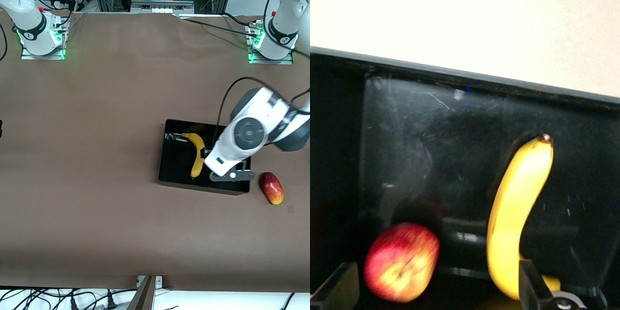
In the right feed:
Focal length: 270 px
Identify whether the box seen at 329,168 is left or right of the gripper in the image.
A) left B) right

A) left

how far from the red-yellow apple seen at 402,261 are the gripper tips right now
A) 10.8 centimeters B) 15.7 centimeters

A) 10.8 centimeters

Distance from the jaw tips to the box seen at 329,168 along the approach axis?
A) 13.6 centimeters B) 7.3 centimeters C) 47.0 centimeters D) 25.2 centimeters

B) 7.3 centimeters

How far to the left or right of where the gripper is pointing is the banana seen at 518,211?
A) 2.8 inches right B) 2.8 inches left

A) 2.8 inches right

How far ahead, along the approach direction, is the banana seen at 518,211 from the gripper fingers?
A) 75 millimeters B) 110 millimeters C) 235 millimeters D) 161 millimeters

B) 110 millimeters

